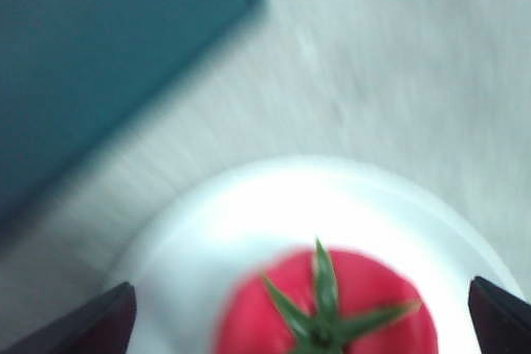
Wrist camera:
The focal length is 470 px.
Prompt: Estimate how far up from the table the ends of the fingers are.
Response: I'd estimate 9.9 centimeters.

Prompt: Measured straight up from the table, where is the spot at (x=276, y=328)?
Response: It's 6.2 centimeters up.

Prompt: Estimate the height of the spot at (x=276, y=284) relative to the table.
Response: It's 6.3 centimeters up.

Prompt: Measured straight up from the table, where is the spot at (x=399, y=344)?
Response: Its height is 6.8 centimeters.

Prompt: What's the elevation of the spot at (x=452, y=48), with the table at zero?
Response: It's 0.0 centimeters up.

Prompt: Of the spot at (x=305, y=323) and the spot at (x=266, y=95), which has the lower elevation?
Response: It's the spot at (x=266, y=95).

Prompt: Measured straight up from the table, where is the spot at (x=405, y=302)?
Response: It's 6.7 centimeters up.

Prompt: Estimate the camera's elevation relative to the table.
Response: The camera is at 22.0 centimeters.

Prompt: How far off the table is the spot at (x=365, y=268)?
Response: It's 6.2 centimeters up.

